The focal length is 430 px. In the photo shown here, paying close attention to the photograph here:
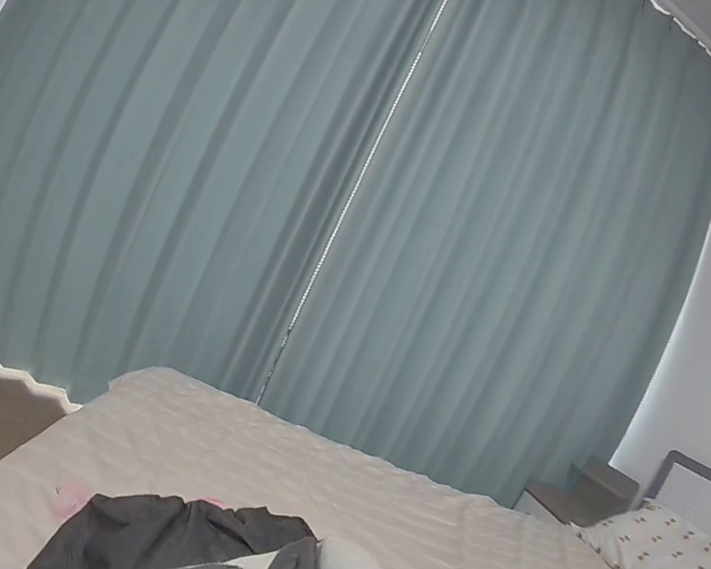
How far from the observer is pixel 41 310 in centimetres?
143.7

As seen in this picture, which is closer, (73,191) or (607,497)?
(73,191)

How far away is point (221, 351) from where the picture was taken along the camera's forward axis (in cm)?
152.5

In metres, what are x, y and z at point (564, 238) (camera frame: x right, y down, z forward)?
(0.879, -0.202, 1.710)

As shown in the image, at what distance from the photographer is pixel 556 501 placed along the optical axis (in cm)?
167.6

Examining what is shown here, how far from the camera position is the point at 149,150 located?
1.45 metres

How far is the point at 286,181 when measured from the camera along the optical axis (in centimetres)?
152.2

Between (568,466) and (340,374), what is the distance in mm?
1216

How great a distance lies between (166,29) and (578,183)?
1.77 meters

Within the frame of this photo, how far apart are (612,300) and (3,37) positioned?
9.304 ft

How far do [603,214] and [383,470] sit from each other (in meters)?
1.42

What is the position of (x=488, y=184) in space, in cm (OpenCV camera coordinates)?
(52.7, -39.7, 164.4)

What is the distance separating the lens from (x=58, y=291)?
4.729 ft

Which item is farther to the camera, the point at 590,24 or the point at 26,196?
the point at 590,24

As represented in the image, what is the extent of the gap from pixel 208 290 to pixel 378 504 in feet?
3.17

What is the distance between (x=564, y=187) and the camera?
5.563 feet

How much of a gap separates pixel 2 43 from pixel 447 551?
2.35m

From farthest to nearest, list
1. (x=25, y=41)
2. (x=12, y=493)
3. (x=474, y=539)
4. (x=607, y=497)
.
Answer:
(x=607, y=497) → (x=25, y=41) → (x=474, y=539) → (x=12, y=493)

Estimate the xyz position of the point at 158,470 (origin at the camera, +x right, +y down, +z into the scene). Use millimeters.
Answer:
(-365, 344, 695)

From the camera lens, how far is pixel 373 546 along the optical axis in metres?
0.77

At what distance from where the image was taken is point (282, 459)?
0.99 metres

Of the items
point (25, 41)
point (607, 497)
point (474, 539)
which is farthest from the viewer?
point (607, 497)
